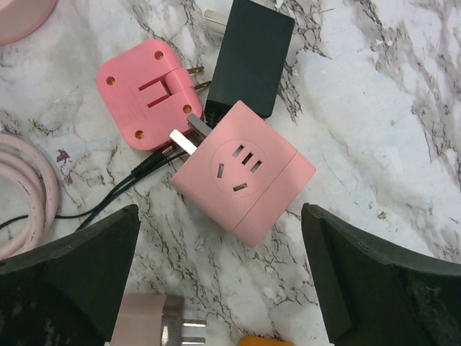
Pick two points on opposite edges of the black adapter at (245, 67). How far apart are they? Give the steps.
Physical span ≈ 4.2 cm
Edges: (218, 60), (280, 77)
Apparent span = √((280 - 218)² + (77 - 60)²) = 64 px
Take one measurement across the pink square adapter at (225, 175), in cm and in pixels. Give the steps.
Physical span ≈ 5.7 cm
Edges: (200, 206), (268, 125)
Apparent span = √((268 - 200)² + (206 - 125)²) = 106 px
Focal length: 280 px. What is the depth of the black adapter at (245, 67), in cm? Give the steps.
Distance = focal length × physical span / apparent span = 280 × 4.2 / 64 = 18.4 cm
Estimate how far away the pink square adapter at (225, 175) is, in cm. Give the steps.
Distance = focal length × physical span / apparent span = 280 × 5.7 / 106 = 15.1 cm
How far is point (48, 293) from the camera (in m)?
0.074
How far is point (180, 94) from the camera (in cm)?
18.7
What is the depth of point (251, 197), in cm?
15.2
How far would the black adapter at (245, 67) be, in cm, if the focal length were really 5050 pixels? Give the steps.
Distance = focal length × physical span / apparent span = 5050 × 4.2 / 64 = 331.4 cm
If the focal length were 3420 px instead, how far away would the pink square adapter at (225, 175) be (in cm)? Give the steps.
Distance = focal length × physical span / apparent span = 3420 × 5.7 / 106 = 183.9 cm
